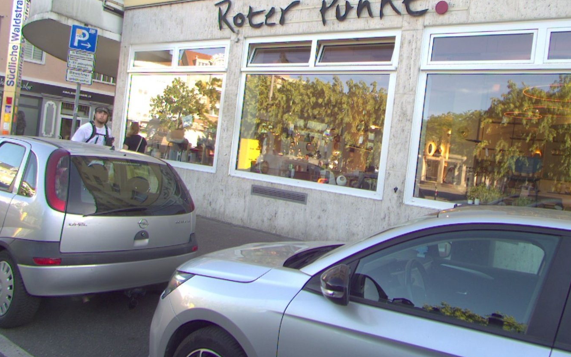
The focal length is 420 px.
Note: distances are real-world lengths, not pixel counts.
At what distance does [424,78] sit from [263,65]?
317 centimetres

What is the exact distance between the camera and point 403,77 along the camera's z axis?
20.7ft

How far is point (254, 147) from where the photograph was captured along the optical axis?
882 centimetres

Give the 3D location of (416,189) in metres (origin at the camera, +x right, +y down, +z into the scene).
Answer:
(2.00, 0.16, 6.28)

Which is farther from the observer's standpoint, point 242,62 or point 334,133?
point 334,133

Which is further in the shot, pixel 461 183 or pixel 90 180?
pixel 461 183

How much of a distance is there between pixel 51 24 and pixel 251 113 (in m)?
5.14

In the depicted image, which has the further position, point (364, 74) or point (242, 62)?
point (242, 62)

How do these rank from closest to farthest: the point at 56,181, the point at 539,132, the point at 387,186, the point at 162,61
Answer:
the point at 56,181 < the point at 387,186 < the point at 162,61 < the point at 539,132

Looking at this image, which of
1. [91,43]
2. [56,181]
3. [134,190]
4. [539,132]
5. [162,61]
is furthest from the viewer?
[539,132]

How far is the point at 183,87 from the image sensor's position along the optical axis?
1179 centimetres

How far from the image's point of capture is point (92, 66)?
7958 millimetres

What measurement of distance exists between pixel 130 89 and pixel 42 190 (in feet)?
24.9

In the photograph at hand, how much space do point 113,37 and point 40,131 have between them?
1771 centimetres

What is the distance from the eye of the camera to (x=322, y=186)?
23.6 feet

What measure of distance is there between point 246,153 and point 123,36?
180 inches

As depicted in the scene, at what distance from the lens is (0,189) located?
4049 millimetres

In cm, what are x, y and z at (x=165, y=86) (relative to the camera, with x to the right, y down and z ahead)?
(-310, -231, 1137)

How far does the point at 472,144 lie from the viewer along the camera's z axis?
10.7 m

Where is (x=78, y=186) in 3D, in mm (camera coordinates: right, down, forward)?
(-1623, 62, 3542)

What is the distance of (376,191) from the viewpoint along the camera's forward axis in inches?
269

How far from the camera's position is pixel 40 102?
2550 centimetres

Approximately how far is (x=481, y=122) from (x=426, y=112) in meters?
5.36
